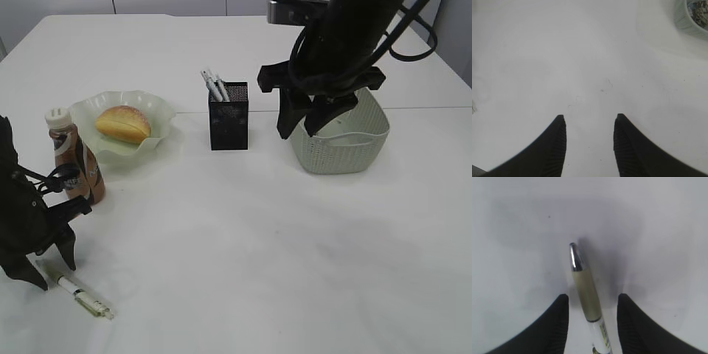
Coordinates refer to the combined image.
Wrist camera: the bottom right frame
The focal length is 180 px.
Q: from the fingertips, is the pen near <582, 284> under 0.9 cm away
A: no
